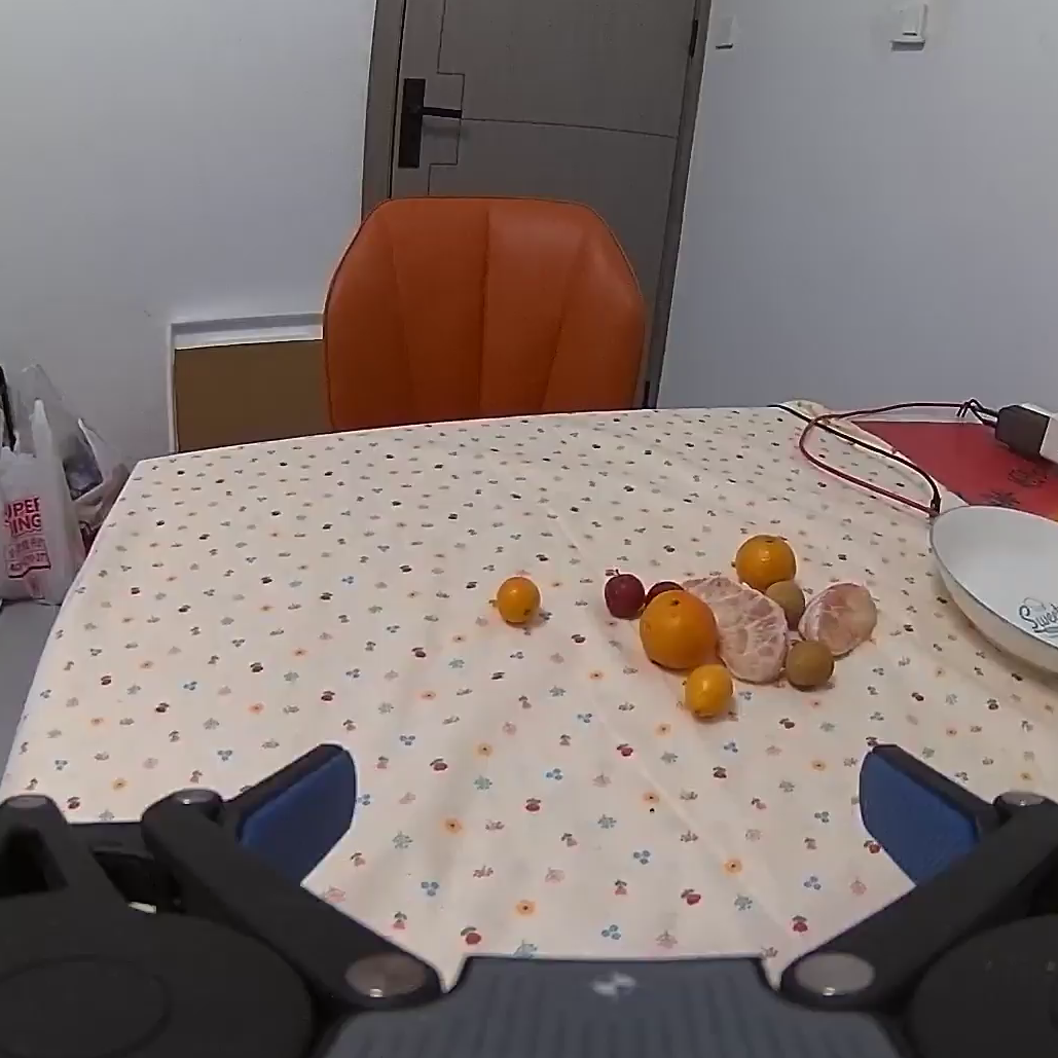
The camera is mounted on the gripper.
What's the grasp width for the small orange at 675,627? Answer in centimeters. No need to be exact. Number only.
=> 4
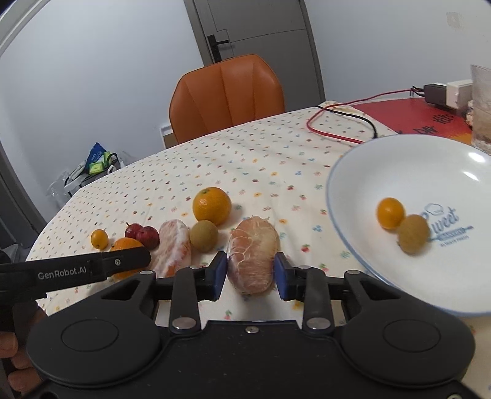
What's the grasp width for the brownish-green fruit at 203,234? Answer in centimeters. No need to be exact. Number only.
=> 3
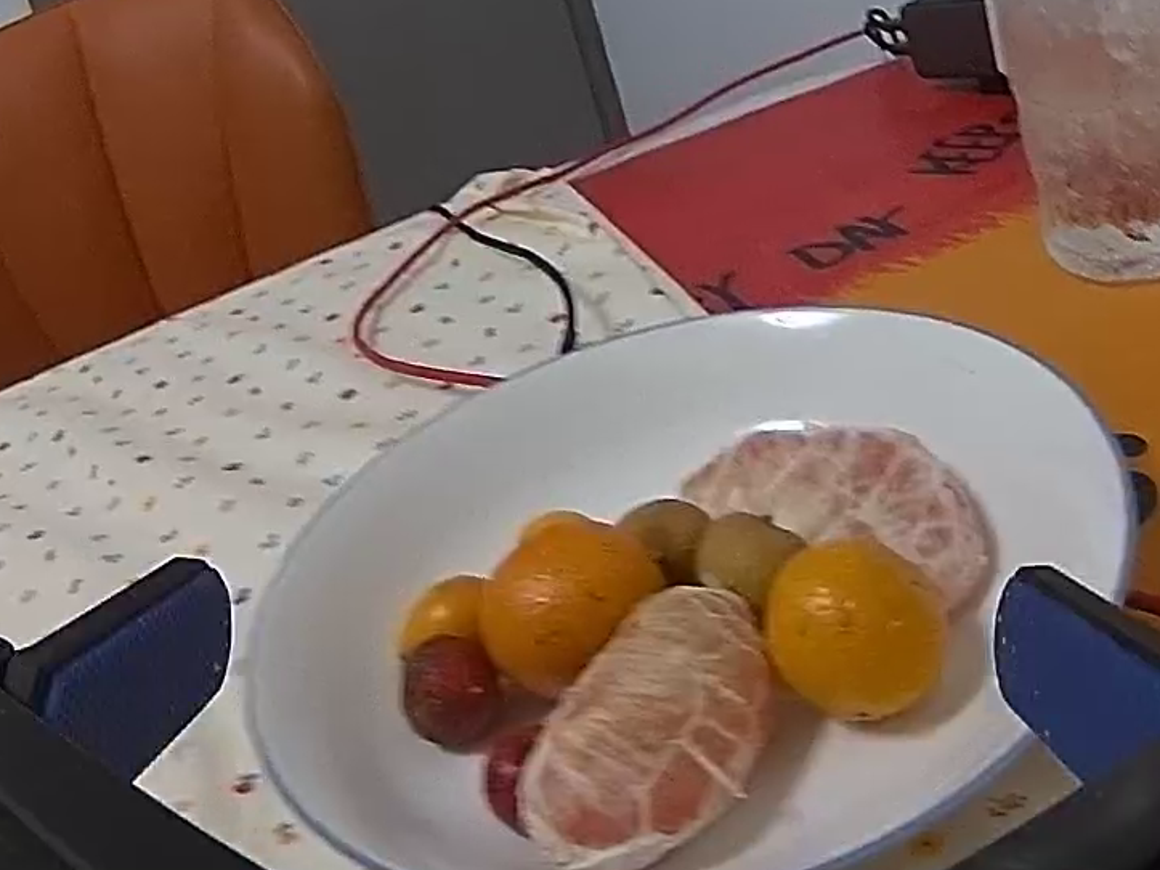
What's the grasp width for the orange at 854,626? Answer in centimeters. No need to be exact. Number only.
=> 4
